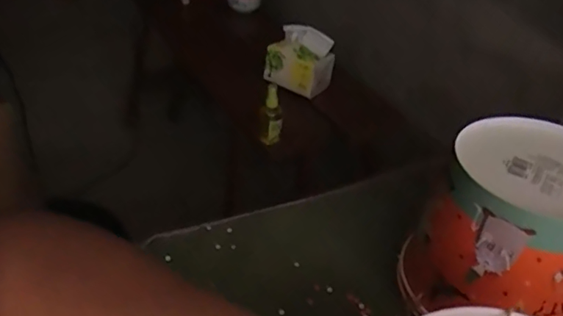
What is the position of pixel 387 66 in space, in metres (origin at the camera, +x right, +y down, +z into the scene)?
(0.297, -0.256, 1.429)

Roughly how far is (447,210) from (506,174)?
0.052 meters

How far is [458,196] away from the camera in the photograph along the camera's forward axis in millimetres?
389

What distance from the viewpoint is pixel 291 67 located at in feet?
3.738

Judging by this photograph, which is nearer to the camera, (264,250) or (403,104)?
(264,250)

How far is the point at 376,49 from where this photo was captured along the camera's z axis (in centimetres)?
144.2

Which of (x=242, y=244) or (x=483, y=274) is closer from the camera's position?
(x=483, y=274)

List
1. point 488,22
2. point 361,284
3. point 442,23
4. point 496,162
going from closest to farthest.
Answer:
point 496,162 → point 361,284 → point 488,22 → point 442,23

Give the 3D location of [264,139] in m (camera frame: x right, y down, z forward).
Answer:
(-0.033, -0.036, 1.022)

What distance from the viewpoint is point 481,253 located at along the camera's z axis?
382 mm

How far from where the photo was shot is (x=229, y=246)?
513mm

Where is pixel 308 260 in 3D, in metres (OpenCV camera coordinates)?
(0.026, 0.100, 0.497)

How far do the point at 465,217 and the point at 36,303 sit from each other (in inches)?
11.63

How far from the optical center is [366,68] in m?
1.459

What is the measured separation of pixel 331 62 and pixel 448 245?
79.1cm

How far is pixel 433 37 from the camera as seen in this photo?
132.6 cm

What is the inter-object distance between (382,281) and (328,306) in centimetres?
6.1

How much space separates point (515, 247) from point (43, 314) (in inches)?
12.00

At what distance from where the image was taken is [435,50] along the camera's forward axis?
1.339 meters

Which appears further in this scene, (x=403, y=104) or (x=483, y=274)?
(x=403, y=104)

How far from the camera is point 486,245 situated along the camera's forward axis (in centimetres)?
37.7

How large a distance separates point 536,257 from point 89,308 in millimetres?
297

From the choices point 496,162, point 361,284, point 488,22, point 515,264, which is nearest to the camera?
point 515,264
